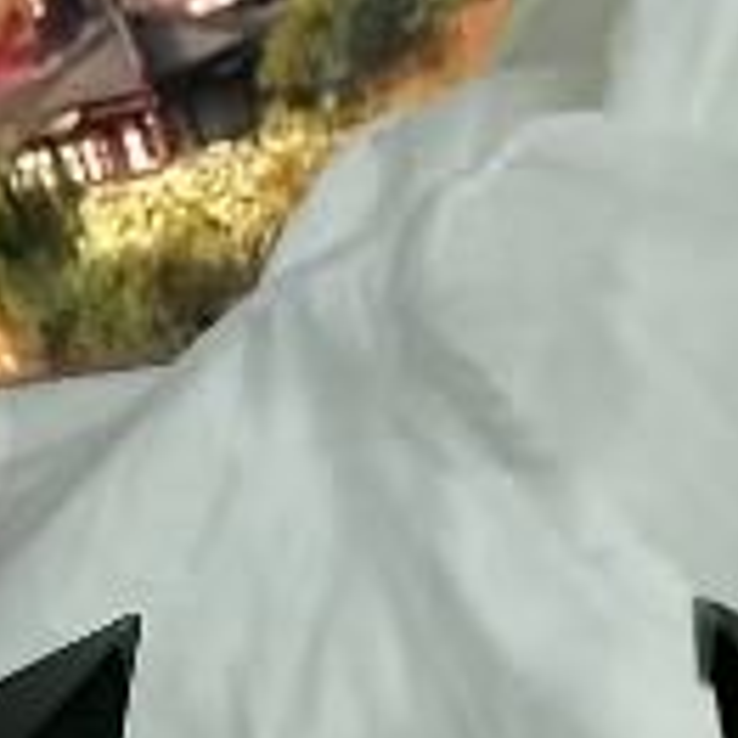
1. Please tell me the depth of the point at [380, 391] as seen from the camera. (Unit: mm)
263 mm
2. what is distance of the point at [92, 199] to the camera
(Unit: mm)
279 mm
3. How much distance lies between the point at [92, 199] and the point at [154, 19], point to point in mm?
38 mm
4. Distance of the point at [380, 391] relative to the point at [481, 419] in mm?
20 mm
5. What's the distance from my viewpoint to the point at [481, 419] in mm?
262 mm
6. Depth reading at the point at [166, 109] in mm?
281 mm
